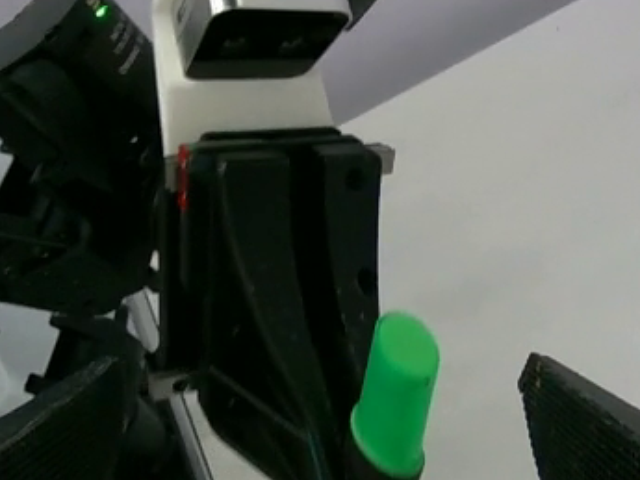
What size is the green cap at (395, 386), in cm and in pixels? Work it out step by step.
Real size ≈ 4.1 cm
Opposite edges: (382, 469), (408, 315)
Size in pixels = sqrt((408 - 382)^2 + (469 - 315)^2) = 156 px
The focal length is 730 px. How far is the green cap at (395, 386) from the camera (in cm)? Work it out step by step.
Distance = focal length * real size / size in pixels = 730 * 4.1 / 156 = 19.2 cm
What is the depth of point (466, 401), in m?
0.530
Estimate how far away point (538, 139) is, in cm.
67.2
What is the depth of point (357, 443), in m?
0.192
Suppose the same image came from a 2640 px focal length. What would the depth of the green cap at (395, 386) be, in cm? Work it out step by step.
Distance = focal length * real size / size in pixels = 2640 * 4.1 / 156 = 69.4 cm
